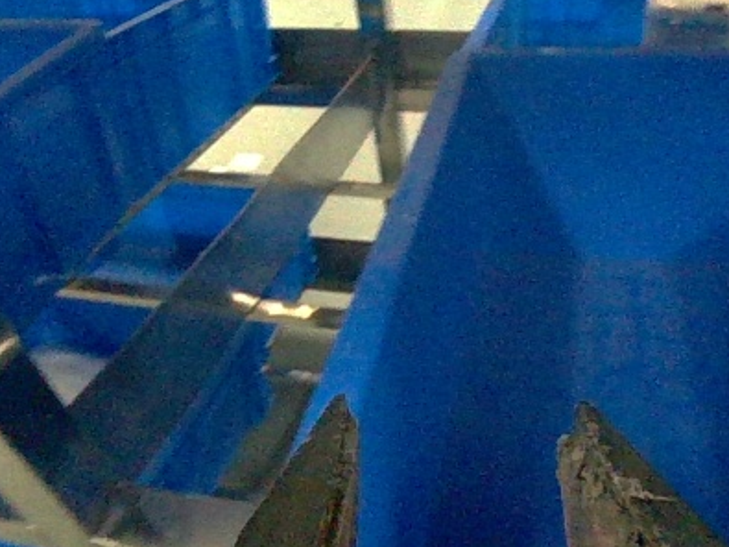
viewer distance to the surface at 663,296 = 0.547 meters.
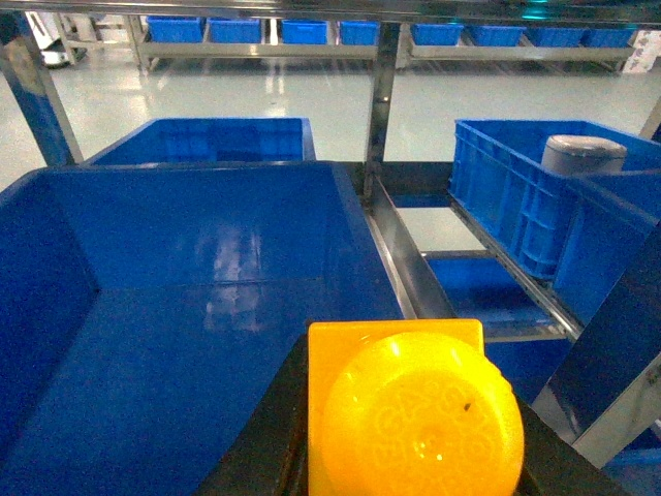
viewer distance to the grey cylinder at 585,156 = 0.781 meters.
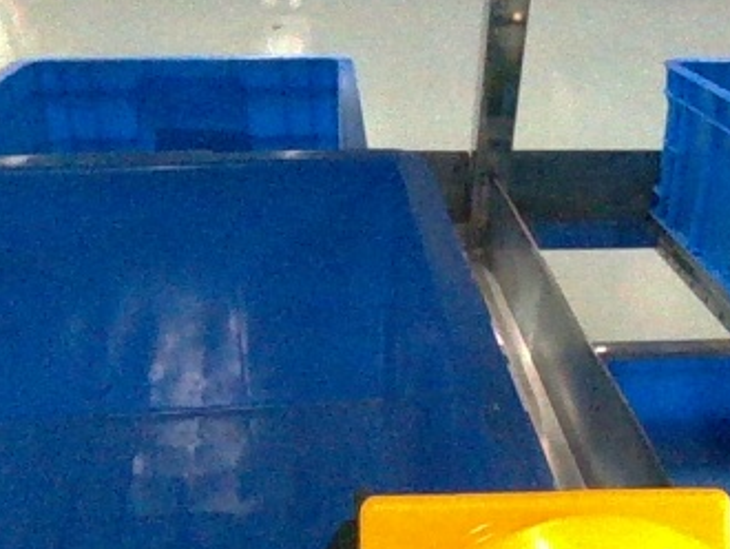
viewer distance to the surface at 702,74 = 0.948 meters.
